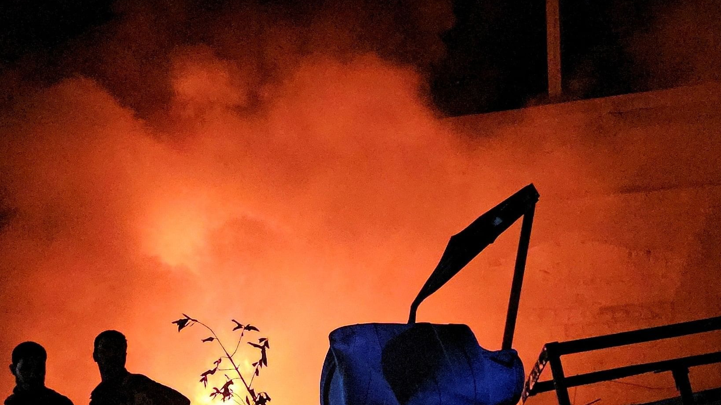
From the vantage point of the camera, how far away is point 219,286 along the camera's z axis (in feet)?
40.4

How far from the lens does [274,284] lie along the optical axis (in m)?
12.2

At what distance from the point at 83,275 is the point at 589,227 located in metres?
6.86

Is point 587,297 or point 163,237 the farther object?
point 163,237

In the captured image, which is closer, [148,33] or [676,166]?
[676,166]

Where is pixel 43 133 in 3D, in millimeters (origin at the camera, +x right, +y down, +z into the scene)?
(-4372, -930, 11784)

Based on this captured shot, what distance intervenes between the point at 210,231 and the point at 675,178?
6510 mm

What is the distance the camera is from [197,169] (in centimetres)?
1255

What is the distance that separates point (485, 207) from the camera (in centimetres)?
1118

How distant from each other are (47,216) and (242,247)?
8.87 ft

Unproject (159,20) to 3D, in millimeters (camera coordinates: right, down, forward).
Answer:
(-3067, -2763, 13176)

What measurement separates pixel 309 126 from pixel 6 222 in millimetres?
4382

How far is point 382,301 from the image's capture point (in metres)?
11.7

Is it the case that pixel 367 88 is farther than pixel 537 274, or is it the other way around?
pixel 367 88

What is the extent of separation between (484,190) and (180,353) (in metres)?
4.87

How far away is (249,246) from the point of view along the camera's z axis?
40.6 feet

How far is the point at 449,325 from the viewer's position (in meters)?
4.35

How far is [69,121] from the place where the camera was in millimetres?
11959

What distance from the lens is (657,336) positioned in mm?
4102

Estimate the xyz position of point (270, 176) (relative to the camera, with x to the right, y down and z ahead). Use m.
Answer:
(-1.33, -0.37, 12.52)

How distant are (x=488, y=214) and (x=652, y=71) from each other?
7.70 metres
